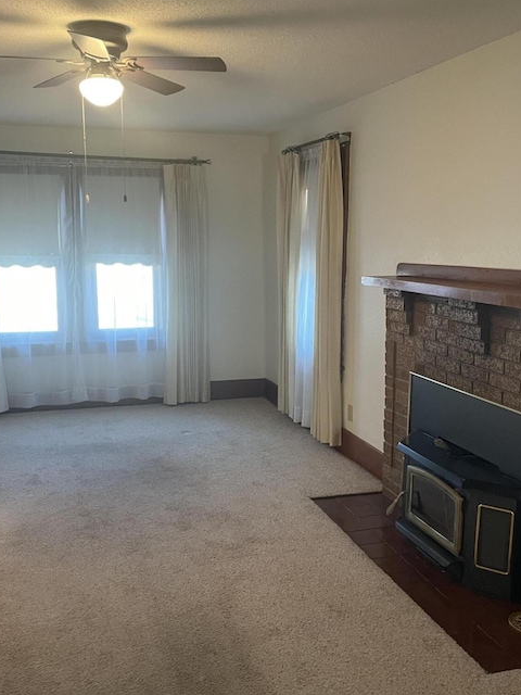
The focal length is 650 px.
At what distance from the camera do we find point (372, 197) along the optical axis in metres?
4.25

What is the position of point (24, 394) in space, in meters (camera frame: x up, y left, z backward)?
(-0.43, 2.14, -5.77)

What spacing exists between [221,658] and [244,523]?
3.84 ft

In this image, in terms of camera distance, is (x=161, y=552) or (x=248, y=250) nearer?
(x=161, y=552)

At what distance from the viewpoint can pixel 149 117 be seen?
5.09 meters

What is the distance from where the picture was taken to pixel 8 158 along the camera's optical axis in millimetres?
5483

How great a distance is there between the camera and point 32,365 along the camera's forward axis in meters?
5.76

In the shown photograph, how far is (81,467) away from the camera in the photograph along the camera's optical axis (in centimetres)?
443

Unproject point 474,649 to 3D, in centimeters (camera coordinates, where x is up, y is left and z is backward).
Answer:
(-115, -81, -251)

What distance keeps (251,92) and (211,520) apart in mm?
2682

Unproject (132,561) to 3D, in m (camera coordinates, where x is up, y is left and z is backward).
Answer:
(-1.04, 0.62, -3.12)

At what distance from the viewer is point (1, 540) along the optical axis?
3322 millimetres

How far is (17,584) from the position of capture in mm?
2891

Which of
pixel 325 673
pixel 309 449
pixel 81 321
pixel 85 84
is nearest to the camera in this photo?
pixel 325 673

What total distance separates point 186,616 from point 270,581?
46 cm

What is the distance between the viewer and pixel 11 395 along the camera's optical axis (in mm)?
5742

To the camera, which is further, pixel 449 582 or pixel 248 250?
pixel 248 250

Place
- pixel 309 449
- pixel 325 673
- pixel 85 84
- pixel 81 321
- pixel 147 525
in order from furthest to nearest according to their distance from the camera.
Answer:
pixel 81 321, pixel 309 449, pixel 147 525, pixel 85 84, pixel 325 673

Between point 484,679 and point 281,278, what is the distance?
12.2 feet

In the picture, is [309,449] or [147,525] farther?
[309,449]

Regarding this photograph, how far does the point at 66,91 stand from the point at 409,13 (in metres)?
2.38

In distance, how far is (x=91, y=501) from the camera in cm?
385

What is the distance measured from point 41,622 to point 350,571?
4.57ft
